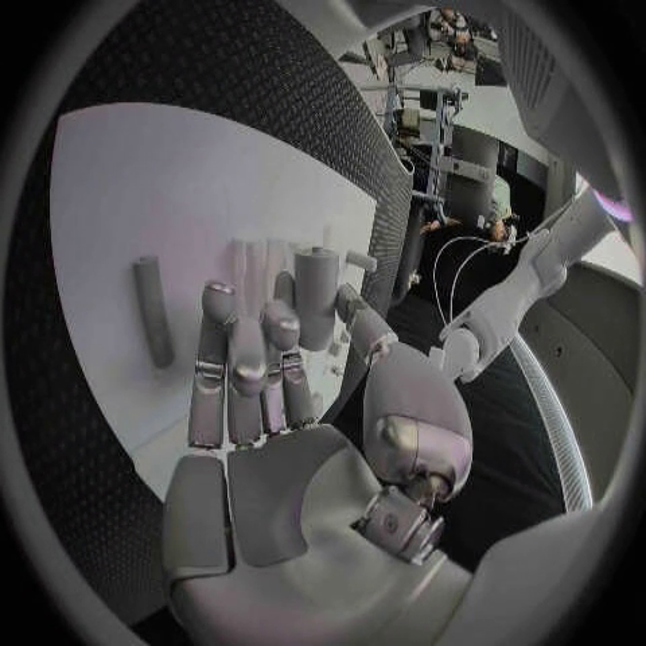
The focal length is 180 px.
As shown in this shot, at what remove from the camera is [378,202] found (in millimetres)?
316

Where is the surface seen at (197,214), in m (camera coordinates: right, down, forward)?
(-0.073, -0.052, 0.086)

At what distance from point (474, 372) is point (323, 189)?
1.222 ft

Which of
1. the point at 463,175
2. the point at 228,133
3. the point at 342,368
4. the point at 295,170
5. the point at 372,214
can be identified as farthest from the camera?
the point at 463,175

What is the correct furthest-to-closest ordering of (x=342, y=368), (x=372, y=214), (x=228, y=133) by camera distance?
1. (x=342, y=368)
2. (x=372, y=214)
3. (x=228, y=133)

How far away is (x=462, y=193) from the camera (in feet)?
2.621

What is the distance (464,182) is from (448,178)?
0.352ft

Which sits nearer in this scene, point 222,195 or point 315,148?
point 222,195

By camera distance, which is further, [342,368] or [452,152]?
[452,152]

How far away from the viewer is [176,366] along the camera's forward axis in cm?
10.2

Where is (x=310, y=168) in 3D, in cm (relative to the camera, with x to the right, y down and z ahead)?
(-0.8, -11.6, 14.7)

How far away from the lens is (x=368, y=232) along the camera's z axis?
11.93 inches

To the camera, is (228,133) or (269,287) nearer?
(228,133)

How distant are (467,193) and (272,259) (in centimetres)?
129.2

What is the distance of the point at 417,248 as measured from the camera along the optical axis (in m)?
1.207

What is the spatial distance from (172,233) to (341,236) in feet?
0.639

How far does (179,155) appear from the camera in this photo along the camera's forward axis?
2.55 inches

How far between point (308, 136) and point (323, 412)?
40.8cm

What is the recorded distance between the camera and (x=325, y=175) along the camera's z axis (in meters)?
0.167

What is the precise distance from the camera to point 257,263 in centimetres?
12.7

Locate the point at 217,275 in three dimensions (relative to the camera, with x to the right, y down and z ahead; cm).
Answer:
(-7.0, -2.6, 11.1)

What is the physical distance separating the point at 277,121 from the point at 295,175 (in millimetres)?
41

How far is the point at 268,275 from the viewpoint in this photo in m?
0.139
